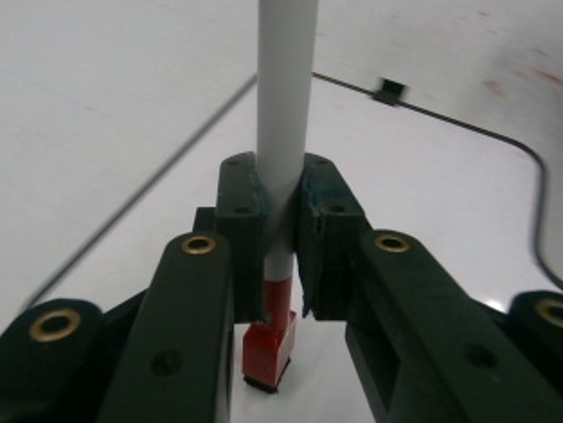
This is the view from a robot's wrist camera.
Camera-to-spot at pixel (126, 81) range?
8.8 in
Pick the nearer of the spot at pixel (40, 141) and the spot at pixel (107, 58).
the spot at pixel (40, 141)
Point to the whiteboard.
(430, 204)
